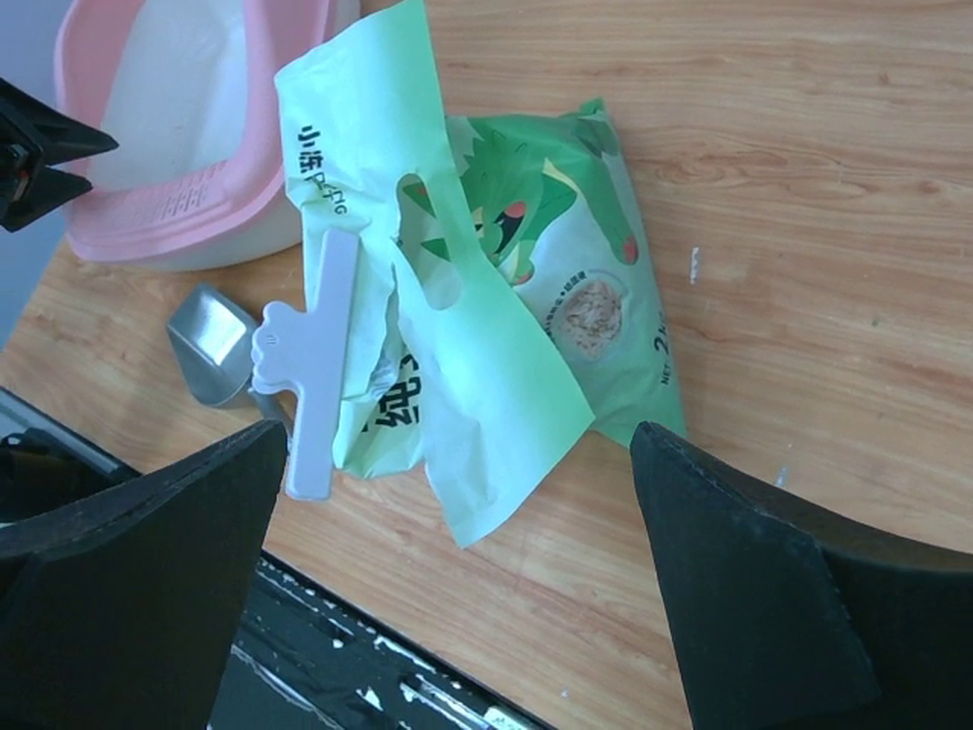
Tell me the sideways distance I'd have to cover to line up with the grey metal scoop at pixel (x=210, y=330). Roughly is fine.
Maybe 232 mm to the left.
Hey, is the hand aimed at the light green bag at pixel (x=458, y=384) to within about 42 mm?
no
Advance the TCP 230 mm along its approach direction: would it remain short of the light green bag at pixel (x=458, y=384)?
no
What's the remaining forward stroke to the grey metal scoop at pixel (x=210, y=330)? Roughly is fine.
272 mm along the approach axis.
